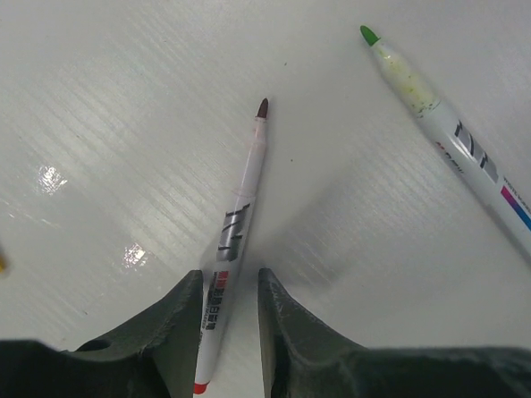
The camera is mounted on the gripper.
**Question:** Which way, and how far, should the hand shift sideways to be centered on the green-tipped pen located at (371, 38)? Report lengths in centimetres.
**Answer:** 4.8 cm right

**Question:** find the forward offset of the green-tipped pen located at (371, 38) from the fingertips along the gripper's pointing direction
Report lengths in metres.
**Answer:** about 0.038 m

